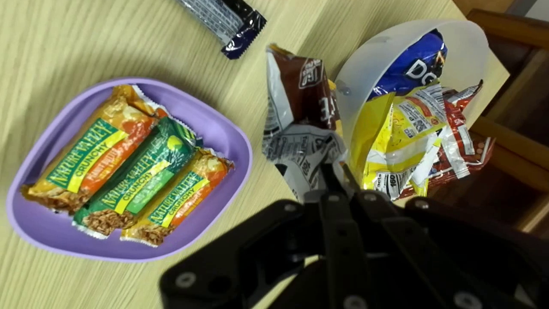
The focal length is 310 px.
Along the camera's viewing axis, pixel (x=118, y=115) is 249 mm out.
Of the pair pixel (x=116, y=150) and the bag at pixel (x=300, y=98), the one farther out is pixel (x=116, y=150).
In this image, the depth of pixel (x=471, y=292) is roughly 73 mm.
The straight-line distance between the bag at pixel (x=300, y=98) and pixel (x=393, y=158) is 171 mm.
The range from the camera to pixel (x=46, y=240) is 265 mm.
Pixel (x=23, y=96) is at a depth of 234 mm.
